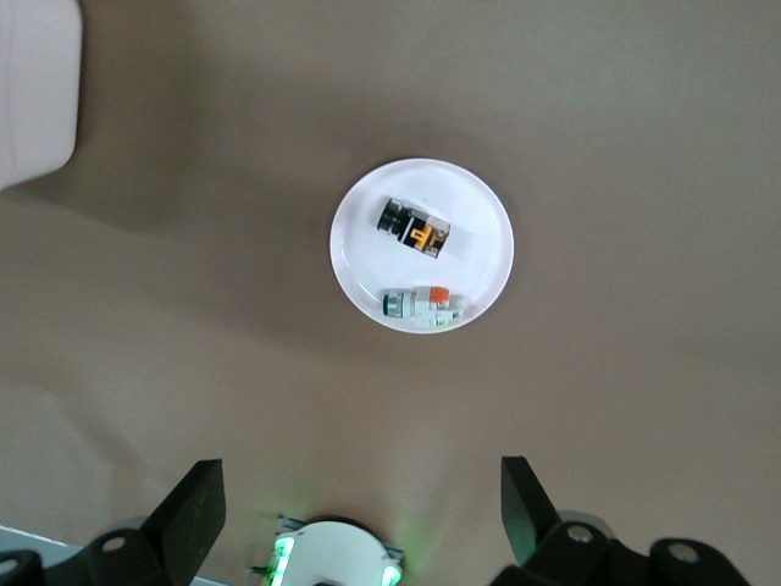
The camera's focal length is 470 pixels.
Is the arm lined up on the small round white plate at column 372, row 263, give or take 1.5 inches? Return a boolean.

false

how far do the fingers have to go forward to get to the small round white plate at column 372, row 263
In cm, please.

34 centimetres

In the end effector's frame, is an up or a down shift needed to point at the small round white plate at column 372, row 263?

up

